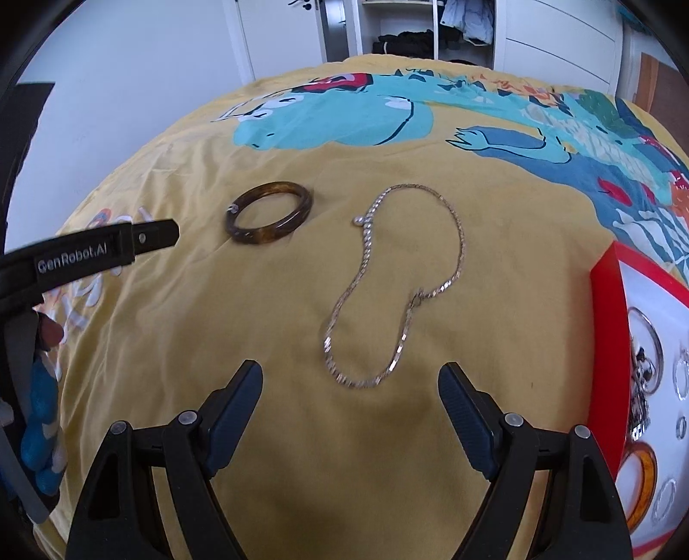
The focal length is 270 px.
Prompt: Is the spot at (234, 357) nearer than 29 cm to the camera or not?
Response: Yes

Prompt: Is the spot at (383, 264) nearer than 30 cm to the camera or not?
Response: Yes

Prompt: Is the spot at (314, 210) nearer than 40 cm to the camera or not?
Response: Yes

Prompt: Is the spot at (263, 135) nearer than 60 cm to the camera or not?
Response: Yes

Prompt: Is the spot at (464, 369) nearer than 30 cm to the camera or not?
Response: Yes

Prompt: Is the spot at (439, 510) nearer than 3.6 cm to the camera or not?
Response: No

